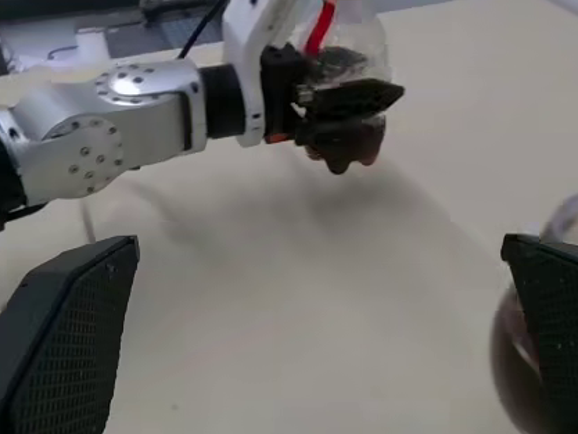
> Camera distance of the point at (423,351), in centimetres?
32.5 centimetres
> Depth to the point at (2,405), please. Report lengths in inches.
2.2 inches
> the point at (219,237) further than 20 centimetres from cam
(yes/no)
yes
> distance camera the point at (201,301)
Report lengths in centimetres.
34.6 centimetres
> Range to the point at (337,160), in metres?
0.406 metres
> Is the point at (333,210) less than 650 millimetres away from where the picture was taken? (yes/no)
yes
